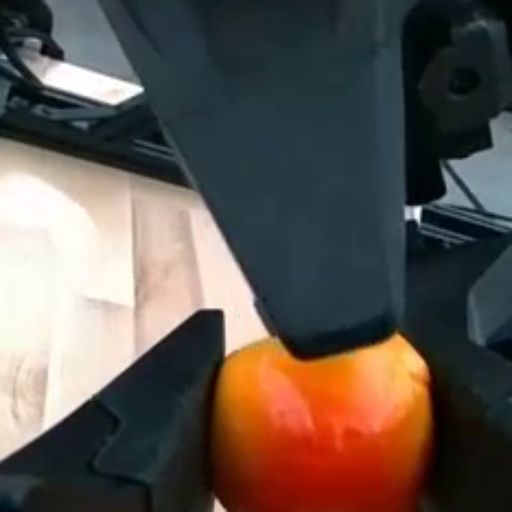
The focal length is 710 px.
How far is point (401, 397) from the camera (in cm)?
8.3
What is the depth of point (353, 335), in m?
0.076
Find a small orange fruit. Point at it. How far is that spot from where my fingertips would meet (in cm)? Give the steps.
Where the fingertips would meet: pixel (312, 349), depth ≈ 11.0 cm
Small orange fruit: pixel (320, 449), depth ≈ 8.0 cm
Forward = object depth − fingertip depth = 8.0 − 11.0 = -3.0 cm
Right of the fingertips ≈ -0.2 cm
Down from the fingertips ≈ 0.6 cm
Total distance = √(forward² + right² + down²) = √((-3.0)² + (-0.2)² + 0.6²) = 3.1 cm
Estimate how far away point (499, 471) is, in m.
0.070
